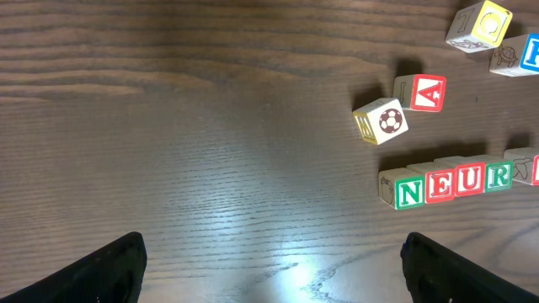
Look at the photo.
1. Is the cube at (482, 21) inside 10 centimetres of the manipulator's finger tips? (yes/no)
No.
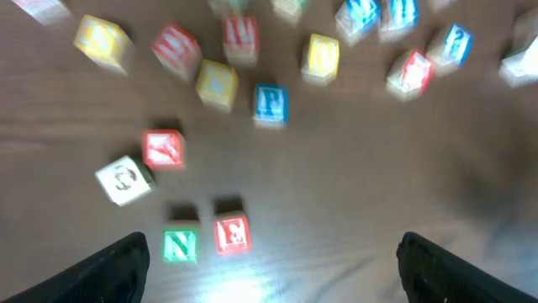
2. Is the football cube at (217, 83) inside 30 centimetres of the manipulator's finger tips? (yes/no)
Yes.
